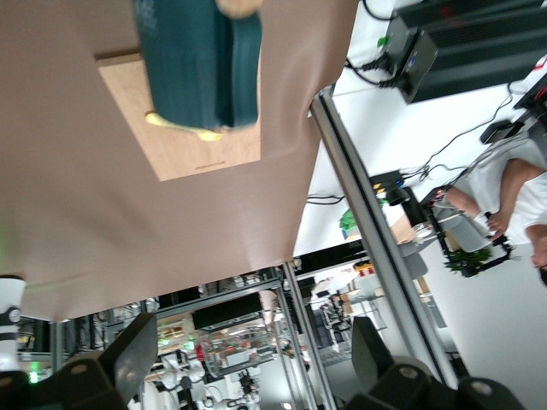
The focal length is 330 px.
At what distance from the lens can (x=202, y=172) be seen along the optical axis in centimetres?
79.1

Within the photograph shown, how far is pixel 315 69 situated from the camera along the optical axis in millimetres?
596

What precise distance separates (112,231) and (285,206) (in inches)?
20.93

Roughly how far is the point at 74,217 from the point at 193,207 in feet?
0.969

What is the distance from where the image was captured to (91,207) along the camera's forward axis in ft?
2.609

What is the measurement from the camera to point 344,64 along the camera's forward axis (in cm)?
60.3

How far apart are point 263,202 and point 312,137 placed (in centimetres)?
32.6

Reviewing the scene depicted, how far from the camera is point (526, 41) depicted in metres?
0.525

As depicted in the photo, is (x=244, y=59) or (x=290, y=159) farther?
(x=290, y=159)

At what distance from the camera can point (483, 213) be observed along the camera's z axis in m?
1.663

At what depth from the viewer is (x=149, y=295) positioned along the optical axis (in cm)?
164.5

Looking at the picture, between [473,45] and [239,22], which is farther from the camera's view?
[473,45]

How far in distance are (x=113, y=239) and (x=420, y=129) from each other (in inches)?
37.23

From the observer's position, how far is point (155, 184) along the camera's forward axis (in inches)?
31.12

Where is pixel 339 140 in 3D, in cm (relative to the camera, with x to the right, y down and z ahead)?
(11.8, -12.7, 61.6)

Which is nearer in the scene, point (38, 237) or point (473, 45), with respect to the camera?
point (473, 45)

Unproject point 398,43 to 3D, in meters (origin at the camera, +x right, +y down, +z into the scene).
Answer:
(0.210, -0.283, 0.562)

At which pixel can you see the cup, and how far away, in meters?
[197,60], 0.197 meters
